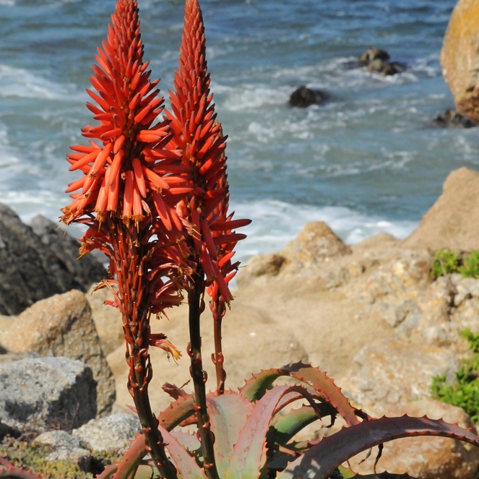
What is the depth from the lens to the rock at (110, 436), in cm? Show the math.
Edges: (74, 437), (138, 418)
Real size parallel to the image plane ≈ 36.5 cm
Size in pixels = √((138 - 74)² + (437 - 418)²) = 67 px
Focal length ≈ 820 px
Distance = focal length × real size / size in pixels = 820 × 36.5 / 67 = 446.7 cm
